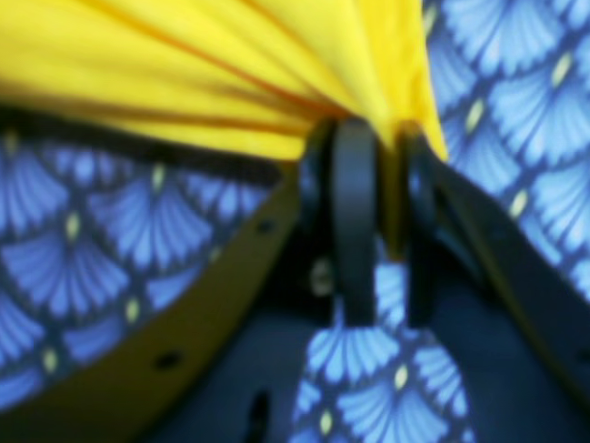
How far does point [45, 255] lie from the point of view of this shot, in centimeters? about 14.5 cm
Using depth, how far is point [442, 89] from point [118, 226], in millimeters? about 93 mm
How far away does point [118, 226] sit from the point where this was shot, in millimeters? about 142 mm
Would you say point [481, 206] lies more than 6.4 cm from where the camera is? yes
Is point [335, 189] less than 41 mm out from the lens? no
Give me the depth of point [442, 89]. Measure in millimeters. about 126 mm
